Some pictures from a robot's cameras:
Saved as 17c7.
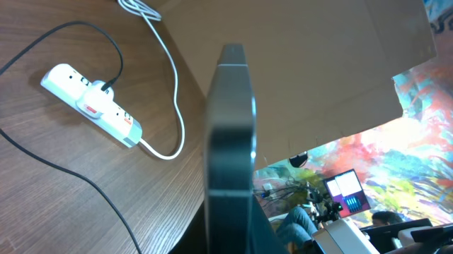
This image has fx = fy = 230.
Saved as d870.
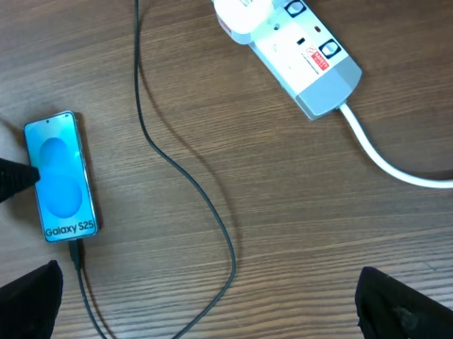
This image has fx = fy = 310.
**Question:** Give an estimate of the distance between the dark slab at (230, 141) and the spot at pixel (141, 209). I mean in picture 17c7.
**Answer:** 49.0 centimeters

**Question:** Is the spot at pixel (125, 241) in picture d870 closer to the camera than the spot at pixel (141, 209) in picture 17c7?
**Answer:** yes

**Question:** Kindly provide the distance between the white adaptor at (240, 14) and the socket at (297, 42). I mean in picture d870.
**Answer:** 6.5 centimeters

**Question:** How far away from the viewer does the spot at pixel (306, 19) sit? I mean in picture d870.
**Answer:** 30.8 centimeters

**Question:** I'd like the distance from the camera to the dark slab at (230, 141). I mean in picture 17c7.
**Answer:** 5.0 centimeters

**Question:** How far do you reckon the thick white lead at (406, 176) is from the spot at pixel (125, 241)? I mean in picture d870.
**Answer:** 30.4 centimeters

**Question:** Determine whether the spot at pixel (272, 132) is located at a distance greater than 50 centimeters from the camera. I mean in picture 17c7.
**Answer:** yes

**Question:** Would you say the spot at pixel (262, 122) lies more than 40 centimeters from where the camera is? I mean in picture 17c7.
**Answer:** yes

